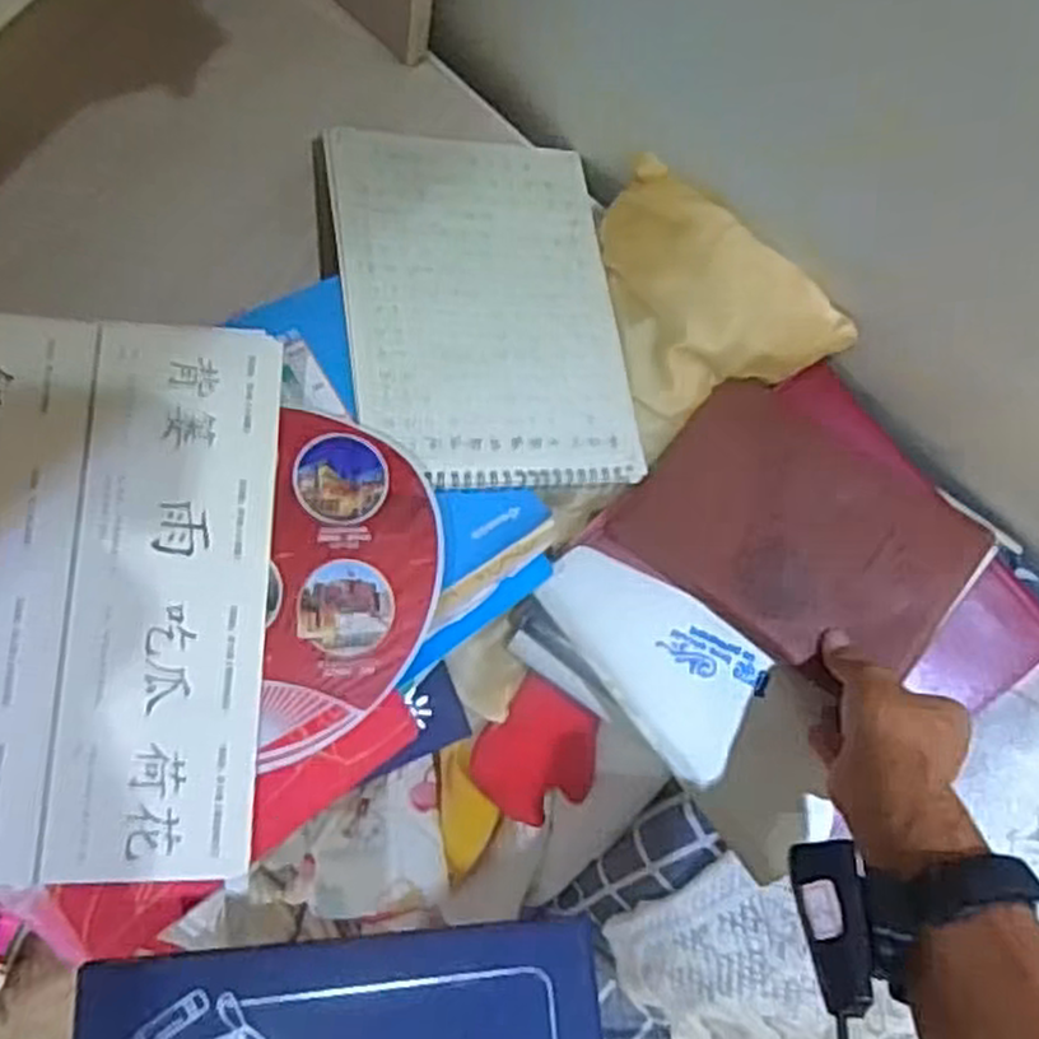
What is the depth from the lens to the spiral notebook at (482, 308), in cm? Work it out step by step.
Edges: (482, 142), (482, 488)
True size parallel to the image plane ≈ 23.2 cm
Size in pixels = 488 - 142 = 346 px
Focal length ≈ 950 px
Distance from the camera = focal length * true size / size in pixels = 950 * 23.2 / 346 = 63.7 cm
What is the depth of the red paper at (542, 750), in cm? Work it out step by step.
Edges: (579, 704), (500, 812)
True size parallel to the image plane ≈ 11.6 cm
Size in pixels = sqrt((579 - 500)^2 + (812 - 704)^2) = 134 px
Distance from the camera = focal length * true size / size in pixels = 950 * 11.6 / 134 = 82.2 cm
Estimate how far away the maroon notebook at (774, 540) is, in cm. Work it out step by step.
Edges: (680, 432), (947, 613)
True size parallel to the image plane ≈ 22.1 cm
Size in pixels = sqrt((947 - 680)^2 + (613 - 432)^2) = 323 px
Distance from the camera = focal length * true size / size in pixels = 950 * 22.1 / 323 = 65.0 cm
